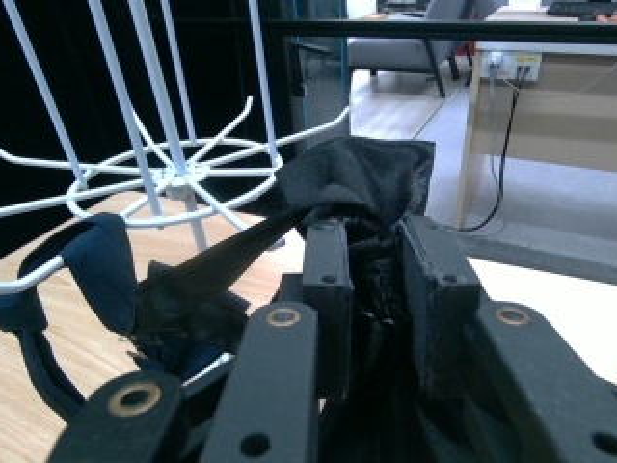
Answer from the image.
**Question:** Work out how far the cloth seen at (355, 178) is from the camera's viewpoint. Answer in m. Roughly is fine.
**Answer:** 0.1

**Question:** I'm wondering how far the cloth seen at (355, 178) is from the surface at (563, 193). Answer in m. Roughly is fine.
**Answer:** 2.0

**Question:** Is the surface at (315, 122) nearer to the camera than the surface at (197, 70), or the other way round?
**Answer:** surface at (197, 70)

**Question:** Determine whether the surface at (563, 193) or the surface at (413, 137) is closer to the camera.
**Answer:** surface at (563, 193)

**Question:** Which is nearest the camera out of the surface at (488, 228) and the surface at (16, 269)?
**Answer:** surface at (16, 269)

